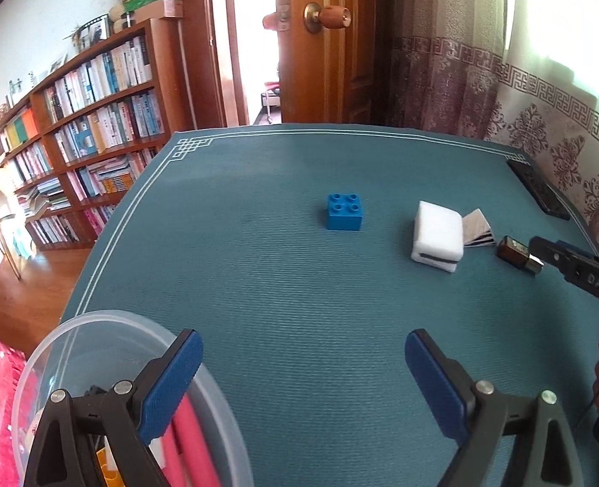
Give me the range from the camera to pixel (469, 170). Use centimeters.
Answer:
34.6 centimeters, roughly.
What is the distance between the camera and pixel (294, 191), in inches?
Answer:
The depth is 11.9 inches.
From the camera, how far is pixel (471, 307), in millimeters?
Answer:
It's 188 millimeters away.
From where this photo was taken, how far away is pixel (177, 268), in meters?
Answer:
Its depth is about 0.228 meters.
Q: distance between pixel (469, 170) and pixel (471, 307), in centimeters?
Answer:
It's about 26.4 centimeters.
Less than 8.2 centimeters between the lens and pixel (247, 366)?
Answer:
no
